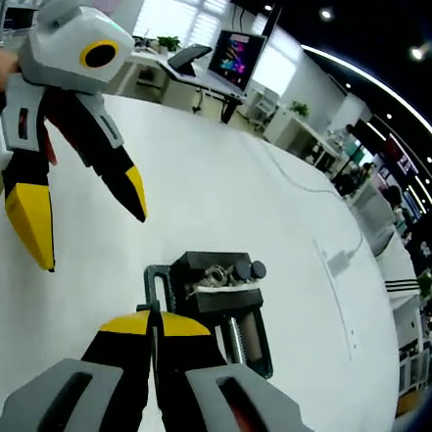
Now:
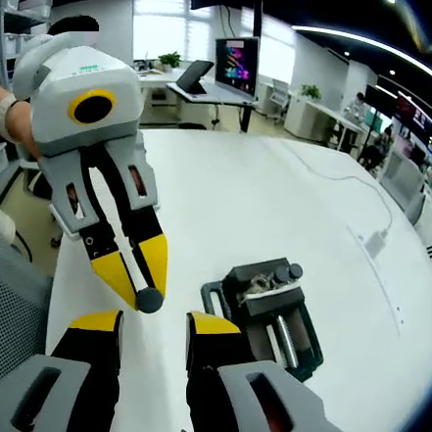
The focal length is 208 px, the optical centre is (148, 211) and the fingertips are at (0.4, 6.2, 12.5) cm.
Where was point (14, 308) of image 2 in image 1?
out of view
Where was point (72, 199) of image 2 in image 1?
[20, 122]
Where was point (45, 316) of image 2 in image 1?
out of view
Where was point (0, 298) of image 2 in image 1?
out of view
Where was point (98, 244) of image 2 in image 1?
[29, 172]
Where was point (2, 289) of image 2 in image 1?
out of view
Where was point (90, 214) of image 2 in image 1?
[32, 140]
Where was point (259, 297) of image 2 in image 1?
[212, 292]
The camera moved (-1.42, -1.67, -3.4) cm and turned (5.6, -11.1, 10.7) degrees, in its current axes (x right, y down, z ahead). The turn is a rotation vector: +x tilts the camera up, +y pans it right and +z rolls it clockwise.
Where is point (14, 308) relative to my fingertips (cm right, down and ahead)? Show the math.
In image 1: out of view, so can't triangulate
Depth by eye ≈ 18.5 cm
Right of the camera ≈ -15.6 cm
Down from the camera ≈ 11.1 cm
From the fingertips = (right, down, depth) - fingertips = (-15.6, 11.1, 18.5) - (0.4, 6.2, 12.5) = (-16.0, 4.9, 6.0) cm
If I closed now, would that point be between the fingertips? no
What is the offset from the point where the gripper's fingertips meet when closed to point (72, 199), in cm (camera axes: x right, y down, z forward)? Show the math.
In image 1: (20, 122)
Lens distortion: too large to triangulate
Depth by eye ≈ 13.9 cm
Right of the camera ≈ -5.3 cm
Down from the camera ≈ -0.9 cm
From the fingertips = (right, down, depth) - fingertips = (-5.3, -0.9, 13.9) - (0.4, 6.2, 12.5) = (-5.7, -7.1, 1.4) cm
If I closed now, would that point be between the fingertips? no
